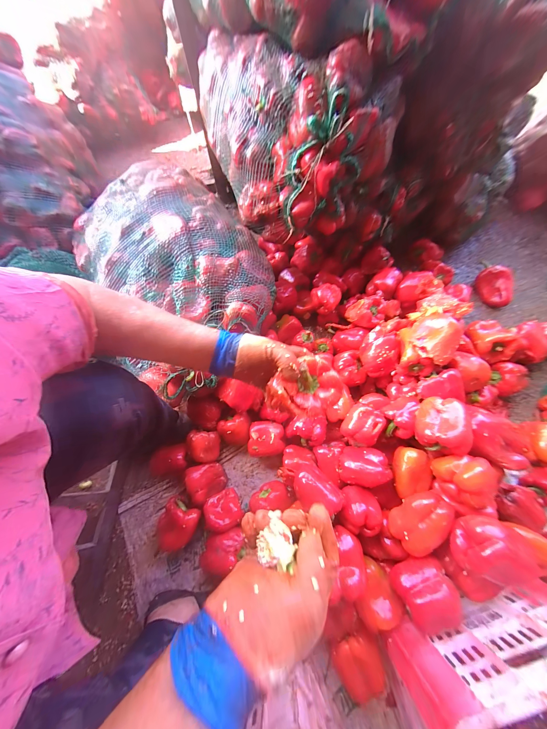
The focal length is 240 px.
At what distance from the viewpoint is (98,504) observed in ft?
2.093

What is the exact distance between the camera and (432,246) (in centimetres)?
83.1

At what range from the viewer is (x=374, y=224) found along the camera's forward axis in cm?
71.3

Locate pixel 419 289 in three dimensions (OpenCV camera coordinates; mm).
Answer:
(414, -213, 679)

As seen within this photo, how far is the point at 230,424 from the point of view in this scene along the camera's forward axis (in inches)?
24.10

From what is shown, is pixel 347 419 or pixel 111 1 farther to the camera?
pixel 111 1

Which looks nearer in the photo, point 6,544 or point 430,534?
point 6,544

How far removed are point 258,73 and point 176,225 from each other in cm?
34.1

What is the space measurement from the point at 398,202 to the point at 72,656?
3.641ft

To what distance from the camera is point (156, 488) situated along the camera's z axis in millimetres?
652

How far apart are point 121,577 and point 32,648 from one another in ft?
1.821

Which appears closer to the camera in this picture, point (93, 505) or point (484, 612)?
point (484, 612)

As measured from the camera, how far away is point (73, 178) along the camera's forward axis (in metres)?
0.850

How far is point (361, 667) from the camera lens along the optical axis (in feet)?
1.519

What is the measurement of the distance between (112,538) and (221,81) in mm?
1142

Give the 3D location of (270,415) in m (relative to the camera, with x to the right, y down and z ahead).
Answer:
(-0.008, 0.134, 0.634)

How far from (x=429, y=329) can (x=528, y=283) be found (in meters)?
0.645

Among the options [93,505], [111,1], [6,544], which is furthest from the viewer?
[111,1]

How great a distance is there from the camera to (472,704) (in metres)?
0.295

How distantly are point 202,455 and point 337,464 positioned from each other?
33.5 centimetres

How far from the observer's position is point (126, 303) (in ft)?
0.998

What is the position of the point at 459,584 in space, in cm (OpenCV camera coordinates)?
(35.3, 41.7, 45.4)

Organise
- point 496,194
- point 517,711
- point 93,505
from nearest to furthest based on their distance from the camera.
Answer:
point 517,711 → point 93,505 → point 496,194
